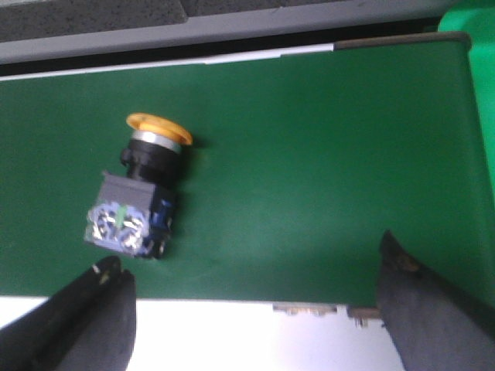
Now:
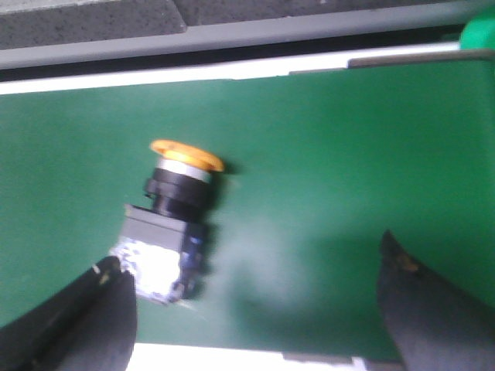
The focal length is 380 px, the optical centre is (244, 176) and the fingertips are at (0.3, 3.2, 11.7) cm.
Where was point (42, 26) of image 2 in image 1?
[54, 17]
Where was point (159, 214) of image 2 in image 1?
[133, 179]
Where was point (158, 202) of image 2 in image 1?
[133, 169]
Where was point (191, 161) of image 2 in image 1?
[162, 132]
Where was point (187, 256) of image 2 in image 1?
[157, 217]
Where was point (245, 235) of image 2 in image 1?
[214, 202]
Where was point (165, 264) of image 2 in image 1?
[137, 222]
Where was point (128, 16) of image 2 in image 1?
[133, 6]
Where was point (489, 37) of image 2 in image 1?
[464, 26]
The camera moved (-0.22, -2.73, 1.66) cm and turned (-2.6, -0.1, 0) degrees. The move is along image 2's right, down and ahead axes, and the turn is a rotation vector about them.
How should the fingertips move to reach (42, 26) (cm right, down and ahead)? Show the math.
In image 1: (54, 17)
Lens distortion: small
With the camera's turn undone = (54, 17) rotated by (2.6, 0.1, 0) degrees = (51, -4)
Shift in y = -4 - 26 = -30 px
Pixels from centre = -4 - 176 = -180 px
Depth = (focal length * move down - pixels from centre * move ahead) / shift = (380 * (-2.73) - (-180) * 1.66) / (-30) = (-1037.4 - (-298.8)) / (-30) = -738.6 / (-30) = 24.6 cm
Right of the camera: about -12.9 cm
Down from the camera: about -9.6 cm
From the fingertips = (right, down, depth) - fingertips = (-12.9, -9.6, 24.6) - (0.3, 3.2, 11.7) = (-13.2, -12.8, 12.9) cm
Is that point where the fingertips would close? no
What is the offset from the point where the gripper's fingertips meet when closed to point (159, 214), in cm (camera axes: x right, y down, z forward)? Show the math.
In image 1: (133, 179)
Lens distortion: small
With the camera's turn undone = (133, 179) rotated by (2.6, 0.1, 0) degrees = (134, 162)
Shift in y = 162 - 214 = -52 px
Pixels from centre = 162 - 176 = -14 px
Depth = (focal length * move down - pixels from centre * move ahead) / shift = (380 * (-2.73) - (-14) * 1.66) / (-52) = (-1037.4 - (-23.24)) / (-52) = -1014.16 / (-52) = 19.5 cm
Right of the camera = (x - centre x) * depth / focal length = (159 - 244) * 19.5 / 380 = -4.4 cm
Down from the camera = (y - centre y) * depth / focal length = (214 - 176) * 19.5 / 380 = 1.9 cm
From the fingertips = (right, down, depth) - fingertips = (-4.4, 1.9, 19.5) - (0.3, 3.2, 11.7) = (-4.7, -1.3, 7.8) cm
Is that point where the fingertips would close? no
